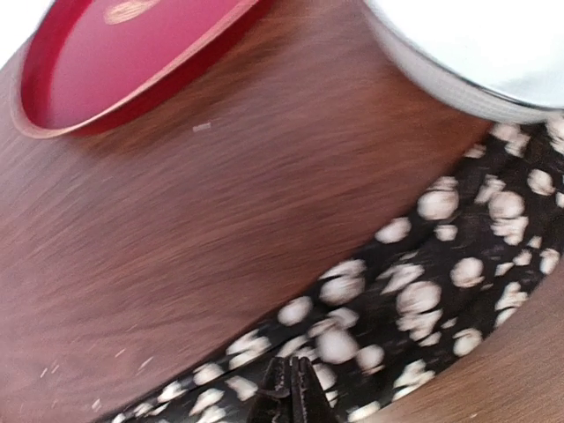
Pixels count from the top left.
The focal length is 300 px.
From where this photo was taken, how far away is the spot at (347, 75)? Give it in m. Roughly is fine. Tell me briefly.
Roughly 0.15 meters.
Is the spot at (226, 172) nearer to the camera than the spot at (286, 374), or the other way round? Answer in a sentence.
That's the spot at (286, 374).
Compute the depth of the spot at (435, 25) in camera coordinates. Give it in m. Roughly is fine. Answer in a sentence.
I'd estimate 0.12 meters.
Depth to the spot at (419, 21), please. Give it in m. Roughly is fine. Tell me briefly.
0.12 meters from the camera.
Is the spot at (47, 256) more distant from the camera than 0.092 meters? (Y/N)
Y
